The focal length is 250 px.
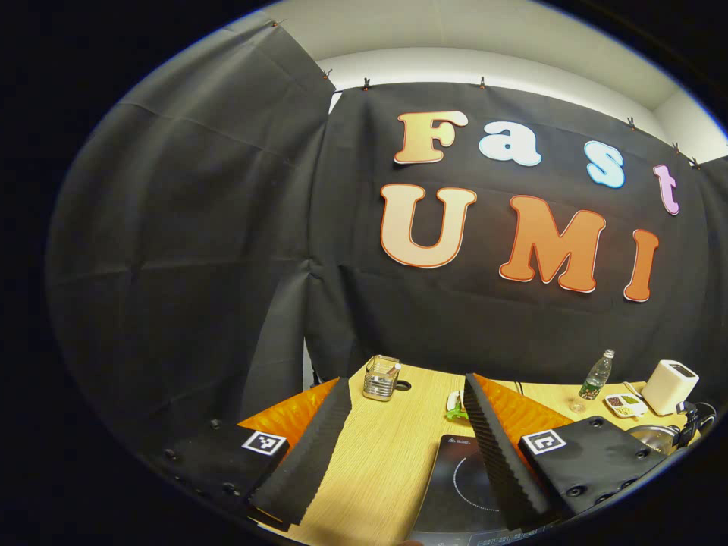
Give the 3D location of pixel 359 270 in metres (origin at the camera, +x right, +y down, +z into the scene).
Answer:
(-0.020, -0.011, 0.924)

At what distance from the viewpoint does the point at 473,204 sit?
699mm

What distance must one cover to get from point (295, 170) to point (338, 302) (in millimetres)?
601

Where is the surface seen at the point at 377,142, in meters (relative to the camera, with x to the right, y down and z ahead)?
(0.032, -0.598, 0.856)

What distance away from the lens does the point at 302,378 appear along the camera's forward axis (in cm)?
89.9

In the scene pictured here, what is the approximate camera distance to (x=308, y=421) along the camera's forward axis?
0.092m

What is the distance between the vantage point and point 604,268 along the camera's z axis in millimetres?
491

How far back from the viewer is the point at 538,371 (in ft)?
2.096

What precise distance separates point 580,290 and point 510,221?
360mm

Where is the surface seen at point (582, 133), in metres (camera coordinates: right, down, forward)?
(0.757, -0.604, 0.457)

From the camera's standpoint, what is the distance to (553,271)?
599 mm

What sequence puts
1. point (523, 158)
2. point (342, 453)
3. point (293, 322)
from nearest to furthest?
point (342, 453) → point (523, 158) → point (293, 322)

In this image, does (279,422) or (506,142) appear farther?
(506,142)

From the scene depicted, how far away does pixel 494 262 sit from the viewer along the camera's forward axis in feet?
2.274

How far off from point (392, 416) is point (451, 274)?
20.93 inches

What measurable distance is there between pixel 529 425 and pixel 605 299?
83.2 cm

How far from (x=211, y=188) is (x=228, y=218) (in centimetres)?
11.0

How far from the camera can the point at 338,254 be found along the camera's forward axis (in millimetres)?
940

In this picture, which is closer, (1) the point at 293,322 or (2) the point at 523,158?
(2) the point at 523,158

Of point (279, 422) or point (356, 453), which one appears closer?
point (279, 422)

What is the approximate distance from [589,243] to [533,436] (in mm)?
823

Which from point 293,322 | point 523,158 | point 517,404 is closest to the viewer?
point 517,404

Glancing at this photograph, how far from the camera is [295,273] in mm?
873
